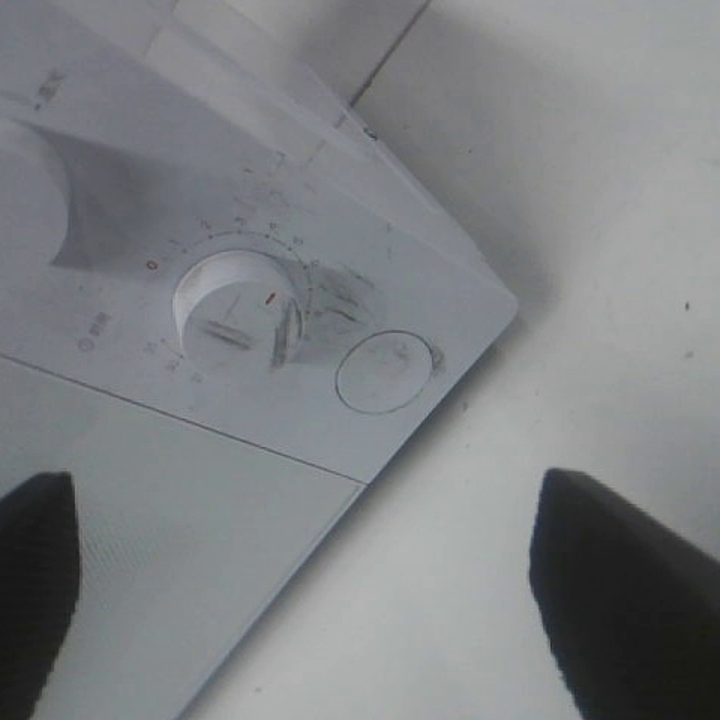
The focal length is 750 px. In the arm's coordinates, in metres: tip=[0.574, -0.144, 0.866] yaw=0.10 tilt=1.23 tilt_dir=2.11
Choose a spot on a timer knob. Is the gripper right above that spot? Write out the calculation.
Timer knob: at (237, 315)
Spot straight below the gripper: (700, 665)
Offset right in the image ≈ -0.053 m
Offset up in the image ≈ 0.088 m
Image right, in the arm's axes = (cos(yaw), sin(yaw)) = (cos(0.10), sin(0.10)) = (0.995, 0.100)
Image up, in the arm's axes = (-sin(yaw), cos(yaw)) = (-0.100, 0.995)
Move = offset right · image right + offset up · image up = -0.053 · (0.995, 0.100) + 0.088 · (-0.100, 0.995) = (-0.062, 0.082) m
Goal = tip + move = (0.574, -0.144) + (-0.062, 0.082) = (0.512, -0.062) m
Length of the move = √((-0.062)² + 0.082²) = 0.103 m
Lined up (within 0.02 m)? 0.103 ≥ 0.02, so no
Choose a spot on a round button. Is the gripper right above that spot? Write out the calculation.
Round button: at (387, 368)
Spot straight below the gripper: (700, 665)
Offset right in the image ≈ -0.056 m
Offset up in the image ≈ 0.101 m
Image right, in the arm's axes = (cos(yaw), sin(yaw)) = (cos(0.10), sin(0.10)) = (0.995, 0.100)
Image up, in the arm's axes = (-sin(yaw), cos(yaw)) = (-0.100, 0.995)
Move = offset right · image right + offset up · image up = -0.056 · (0.995, 0.100) + 0.101 · (-0.100, 0.995) = (-0.066, 0.095) m
Goal = tip + move = (0.574, -0.144) + (-0.066, 0.095) = (0.508, -0.049) m
Length of the move = √((-0.066)² + 0.095²) = 0.116 m
Lined up (within 0.02 m)? 0.116 ≥ 0.02, so no
